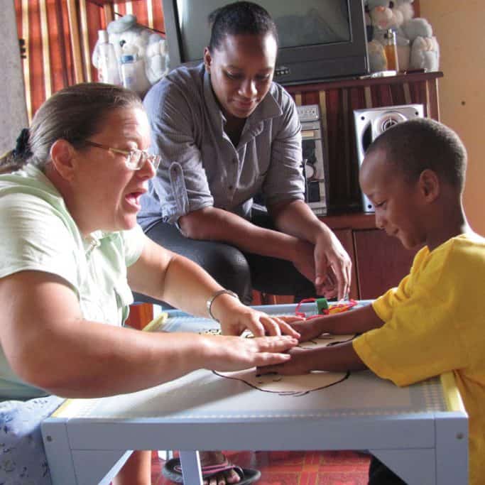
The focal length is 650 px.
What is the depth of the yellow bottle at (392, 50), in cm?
282.2
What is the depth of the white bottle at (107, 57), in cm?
303.3
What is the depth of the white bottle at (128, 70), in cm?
293.4
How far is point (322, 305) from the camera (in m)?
1.353
